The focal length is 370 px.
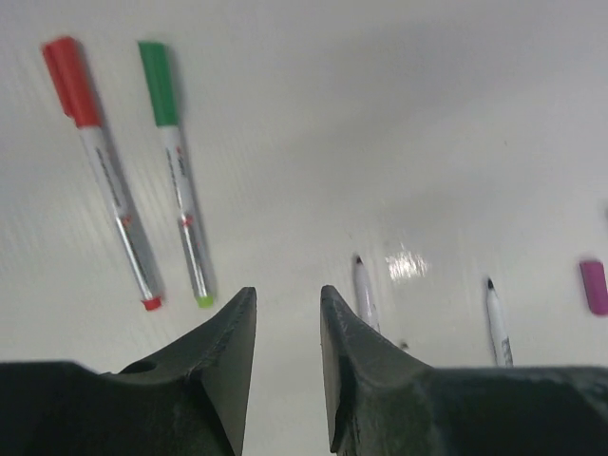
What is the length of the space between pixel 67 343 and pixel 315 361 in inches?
5.70

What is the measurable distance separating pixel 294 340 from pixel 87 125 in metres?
0.163

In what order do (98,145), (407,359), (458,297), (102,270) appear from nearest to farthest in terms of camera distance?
(407,359) < (98,145) < (102,270) < (458,297)

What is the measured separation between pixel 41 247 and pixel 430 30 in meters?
0.242

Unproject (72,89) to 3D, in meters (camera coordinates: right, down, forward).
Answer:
(-0.112, -0.067, 0.173)

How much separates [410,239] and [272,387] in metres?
0.127

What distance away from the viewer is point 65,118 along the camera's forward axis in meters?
0.183

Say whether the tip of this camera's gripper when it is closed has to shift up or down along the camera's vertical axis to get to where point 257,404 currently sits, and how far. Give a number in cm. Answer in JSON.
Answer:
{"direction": "down", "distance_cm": 8.5}

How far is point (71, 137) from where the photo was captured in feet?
0.609

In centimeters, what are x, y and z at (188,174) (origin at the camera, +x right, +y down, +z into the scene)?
(-6.5, -3.1, 19.9)

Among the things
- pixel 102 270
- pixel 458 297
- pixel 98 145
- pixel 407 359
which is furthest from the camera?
pixel 458 297

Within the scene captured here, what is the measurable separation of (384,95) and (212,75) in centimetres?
9.4

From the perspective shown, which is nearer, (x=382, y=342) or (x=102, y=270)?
(x=382, y=342)

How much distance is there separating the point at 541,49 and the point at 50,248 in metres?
0.299

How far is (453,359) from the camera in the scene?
25.0 centimetres

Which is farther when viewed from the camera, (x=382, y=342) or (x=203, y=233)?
(x=203, y=233)

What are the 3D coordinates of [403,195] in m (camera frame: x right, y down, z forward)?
(0.056, -0.022, 0.221)

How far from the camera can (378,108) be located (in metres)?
0.208

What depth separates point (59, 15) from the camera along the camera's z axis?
17.5 cm

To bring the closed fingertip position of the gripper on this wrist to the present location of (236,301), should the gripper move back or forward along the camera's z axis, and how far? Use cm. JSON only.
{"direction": "back", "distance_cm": 2.8}

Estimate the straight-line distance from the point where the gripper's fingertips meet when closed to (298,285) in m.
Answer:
0.074

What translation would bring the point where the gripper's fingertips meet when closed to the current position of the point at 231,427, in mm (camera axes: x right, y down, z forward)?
(-10, 21, -63)

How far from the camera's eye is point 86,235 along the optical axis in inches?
7.74

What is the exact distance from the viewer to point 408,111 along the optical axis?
0.211 metres

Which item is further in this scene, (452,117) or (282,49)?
(452,117)

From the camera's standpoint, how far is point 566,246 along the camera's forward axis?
246mm

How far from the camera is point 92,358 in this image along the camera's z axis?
0.211 m
